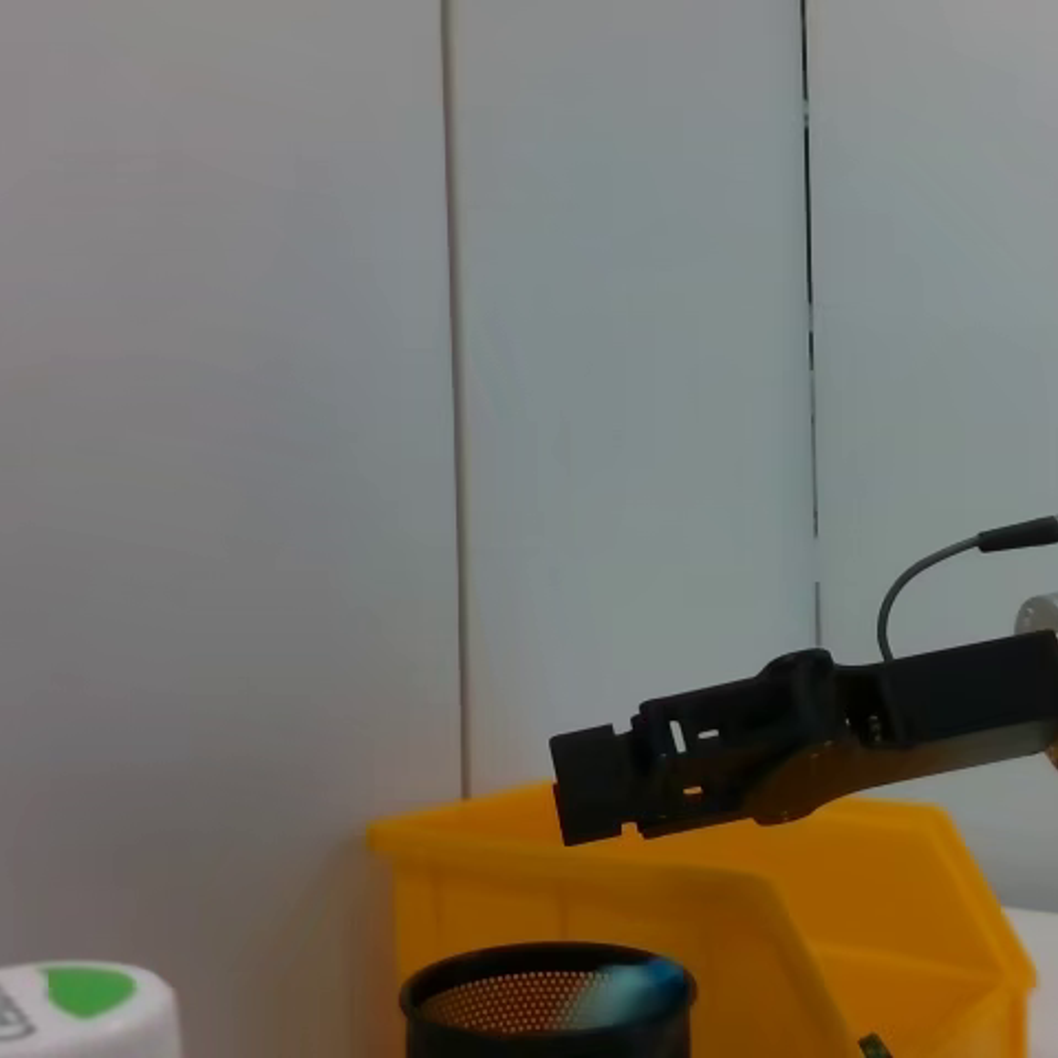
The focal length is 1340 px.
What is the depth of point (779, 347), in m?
0.906
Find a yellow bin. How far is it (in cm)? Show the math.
Pixel: (836, 926)
Edge pixels: (396, 910), (1014, 939)
Size in the image = √((1014 - 396)² + (939 - 910)²) = 619 px
Physical size ≈ 23.8 cm
Distance = focal length · physical size / size in the image = 1340 · 23.8 / 619 = 51.5 cm
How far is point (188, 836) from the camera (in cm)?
47.7
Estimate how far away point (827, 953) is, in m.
0.550
